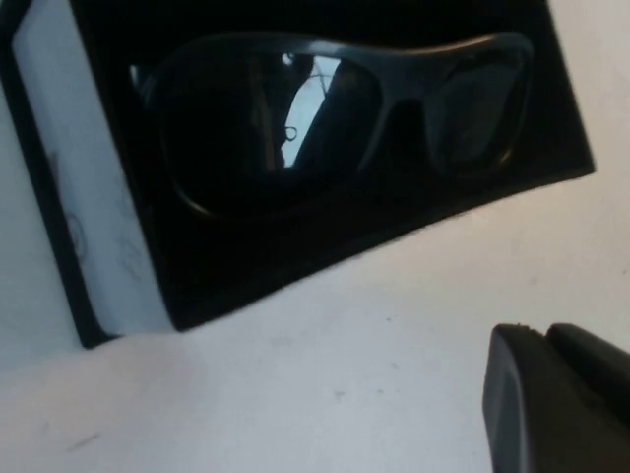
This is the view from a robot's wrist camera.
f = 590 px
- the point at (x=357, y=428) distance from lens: 17 centimeters.
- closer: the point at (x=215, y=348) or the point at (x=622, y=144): The point at (x=215, y=348).
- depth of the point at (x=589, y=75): 24 centimeters.
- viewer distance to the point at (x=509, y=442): 7 centimeters.
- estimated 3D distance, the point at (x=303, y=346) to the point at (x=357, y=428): 3 centimeters.
